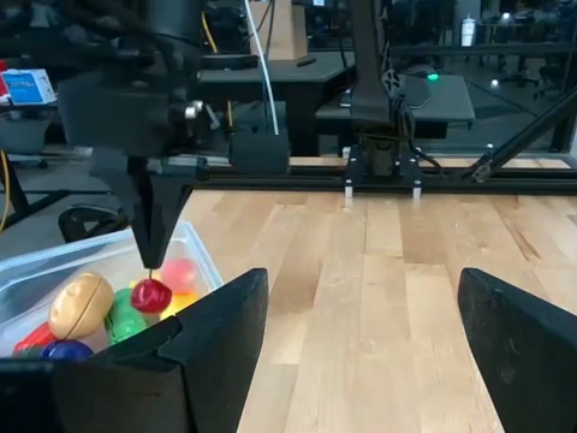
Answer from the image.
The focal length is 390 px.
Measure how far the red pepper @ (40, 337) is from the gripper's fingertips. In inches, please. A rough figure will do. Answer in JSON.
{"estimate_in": 12}
